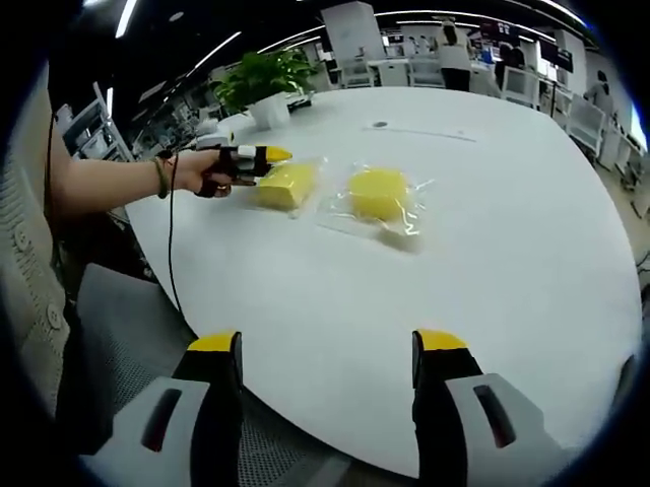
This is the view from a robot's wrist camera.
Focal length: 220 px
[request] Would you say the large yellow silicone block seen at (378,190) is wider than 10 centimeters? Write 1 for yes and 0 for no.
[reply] 0
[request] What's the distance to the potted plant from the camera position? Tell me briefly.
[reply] Depth: 57.8 centimeters.
